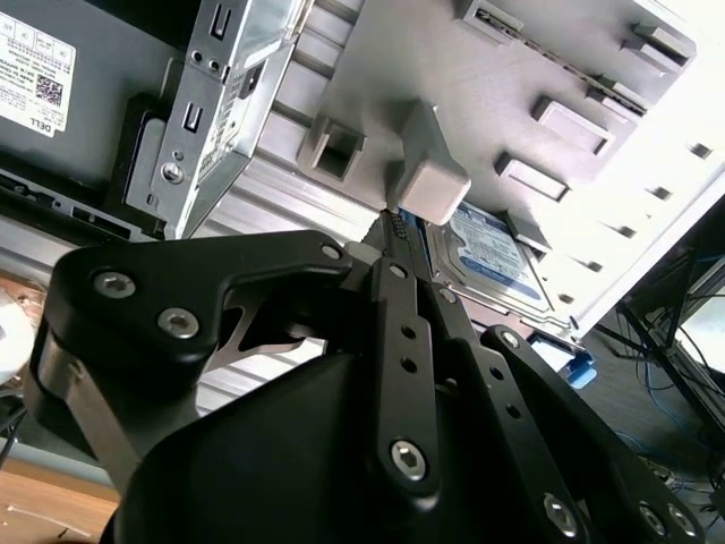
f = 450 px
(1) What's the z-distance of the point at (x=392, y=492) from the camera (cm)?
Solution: About 5.9 centimeters.
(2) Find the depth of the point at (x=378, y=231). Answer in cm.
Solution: Estimated at 15.2 centimeters.
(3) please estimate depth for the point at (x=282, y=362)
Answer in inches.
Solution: About 18.5 inches.
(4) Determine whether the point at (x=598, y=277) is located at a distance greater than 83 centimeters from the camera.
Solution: no
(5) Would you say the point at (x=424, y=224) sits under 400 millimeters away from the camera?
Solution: yes
